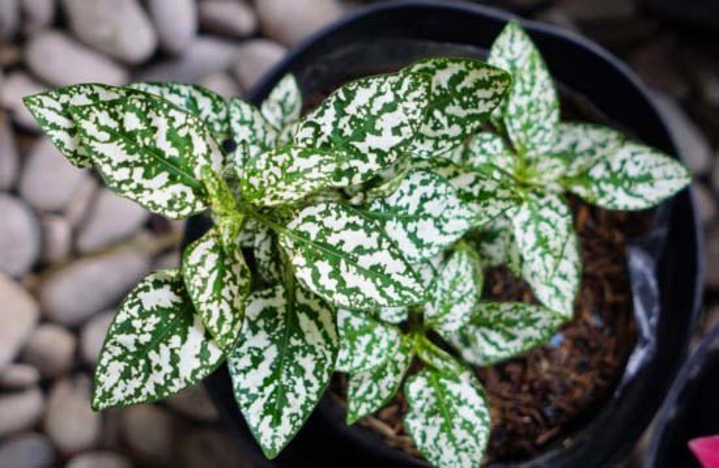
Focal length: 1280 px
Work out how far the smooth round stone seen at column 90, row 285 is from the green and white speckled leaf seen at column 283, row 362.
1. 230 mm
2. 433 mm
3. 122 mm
1
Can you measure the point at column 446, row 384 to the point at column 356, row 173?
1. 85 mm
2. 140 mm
1
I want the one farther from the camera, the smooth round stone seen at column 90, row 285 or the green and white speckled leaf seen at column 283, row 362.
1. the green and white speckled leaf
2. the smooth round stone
2
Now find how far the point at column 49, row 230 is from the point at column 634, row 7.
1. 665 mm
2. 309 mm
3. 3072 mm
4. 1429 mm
2
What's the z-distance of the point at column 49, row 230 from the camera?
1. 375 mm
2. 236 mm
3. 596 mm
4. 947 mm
3
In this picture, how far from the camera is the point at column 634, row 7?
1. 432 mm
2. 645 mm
2
